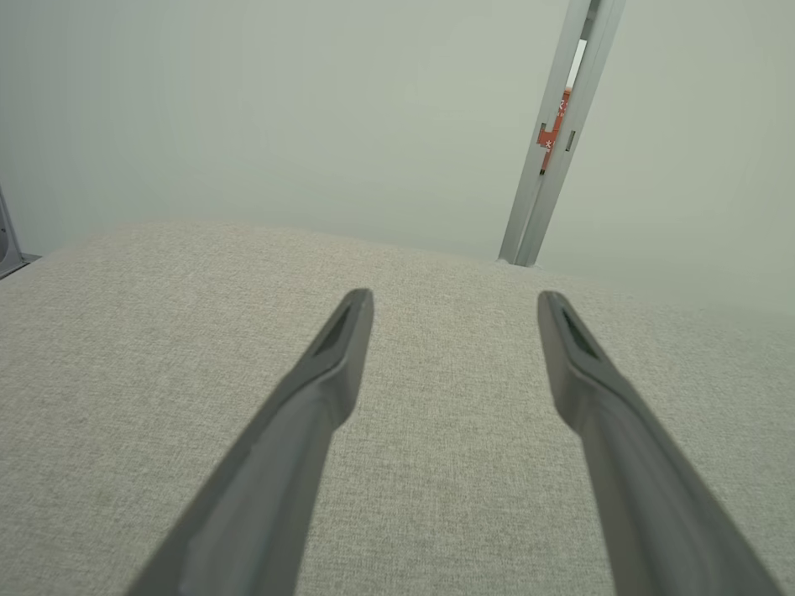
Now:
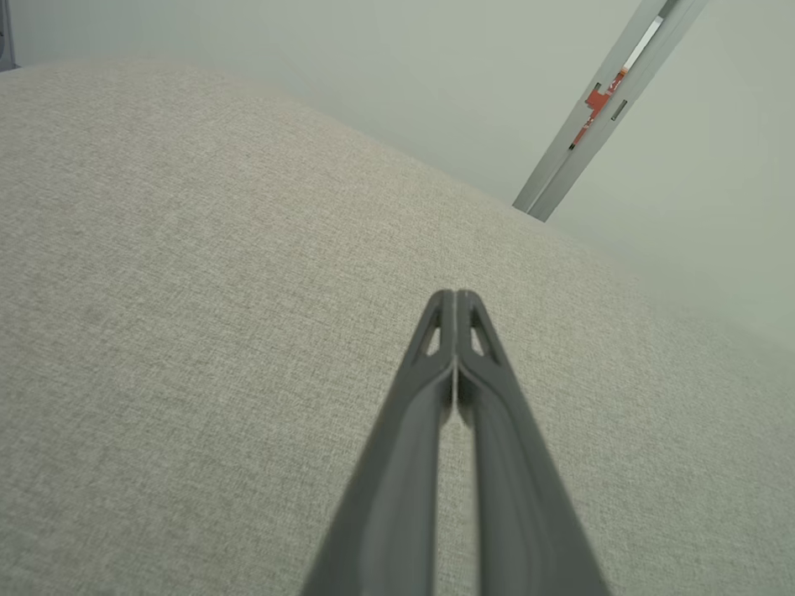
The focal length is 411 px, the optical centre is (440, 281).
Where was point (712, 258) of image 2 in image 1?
[708, 247]
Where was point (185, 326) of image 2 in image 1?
[189, 485]
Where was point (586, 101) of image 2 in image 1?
[537, 142]
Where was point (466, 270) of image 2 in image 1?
[450, 346]
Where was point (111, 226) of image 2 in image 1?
[110, 405]
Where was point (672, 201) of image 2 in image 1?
[649, 205]
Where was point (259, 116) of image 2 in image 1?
[233, 253]
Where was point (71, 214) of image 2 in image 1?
[74, 404]
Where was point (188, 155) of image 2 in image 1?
[172, 314]
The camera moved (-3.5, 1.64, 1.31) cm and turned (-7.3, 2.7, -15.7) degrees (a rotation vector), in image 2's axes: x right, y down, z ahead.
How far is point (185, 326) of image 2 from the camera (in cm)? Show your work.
Same point in image 1: (189, 485)
Lens distortion: too large to triangulate
Estimated depth ~ 18.5 cm
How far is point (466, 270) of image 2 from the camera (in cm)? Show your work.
Same point in image 1: (450, 346)
Lens distortion: small
Corrected for the turn = (450, 346) rotated by (7.3, -2.7, 15.7) degrees = (420, 291)
Shift in x = 420 - 466 = -46 px
Pixels from centre = 420 - 440 = -20 px
Depth = (focal length * move right - pixels from centre * move ahead) / shift = (411 * (-3.5) - (-20) * 1.31) / (-46) = (-1438.5 - (-26.2)) / (-46) = -1412.3 / (-46) = 30.7 cm
